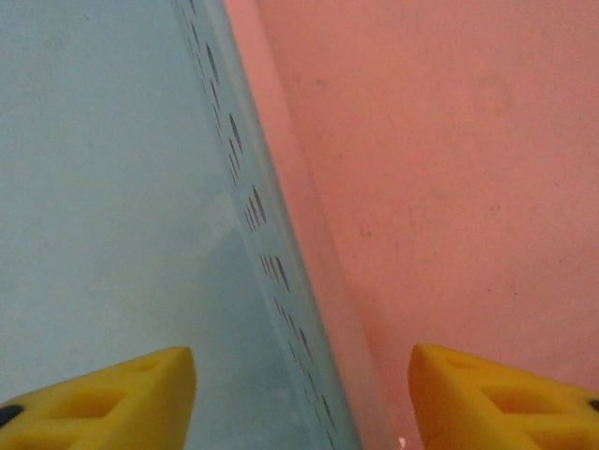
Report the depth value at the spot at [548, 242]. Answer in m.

Roughly 0.158 meters from the viewpoint.

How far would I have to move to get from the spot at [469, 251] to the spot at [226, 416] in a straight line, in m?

Straight line: 0.117 meters.

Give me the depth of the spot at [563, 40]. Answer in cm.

Estimated at 16.3 centimeters.

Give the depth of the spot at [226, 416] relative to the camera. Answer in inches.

The depth is 5.3 inches.

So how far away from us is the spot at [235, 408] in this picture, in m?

About 0.136 meters from the camera.

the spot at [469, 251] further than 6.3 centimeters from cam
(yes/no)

yes

